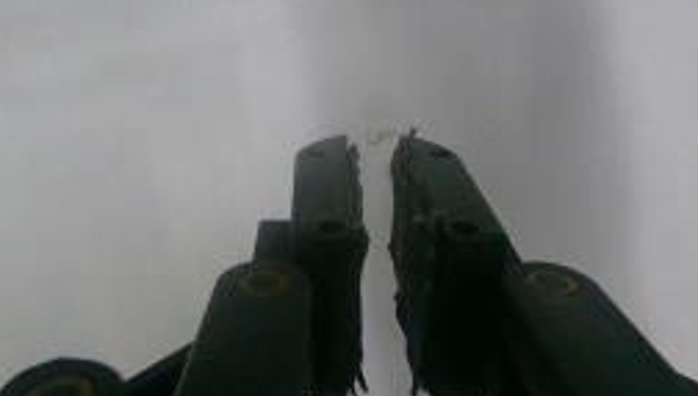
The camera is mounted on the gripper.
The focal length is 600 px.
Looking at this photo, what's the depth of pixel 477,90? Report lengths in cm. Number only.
16.6
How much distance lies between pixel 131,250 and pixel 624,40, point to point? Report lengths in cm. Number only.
14.7
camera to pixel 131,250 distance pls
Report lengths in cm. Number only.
15.8
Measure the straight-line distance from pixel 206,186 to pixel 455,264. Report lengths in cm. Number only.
9.7
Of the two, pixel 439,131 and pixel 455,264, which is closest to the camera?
pixel 455,264
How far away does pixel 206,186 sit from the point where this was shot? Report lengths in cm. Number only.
15.8
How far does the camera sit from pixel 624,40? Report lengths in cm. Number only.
17.0
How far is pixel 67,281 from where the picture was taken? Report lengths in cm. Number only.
15.7
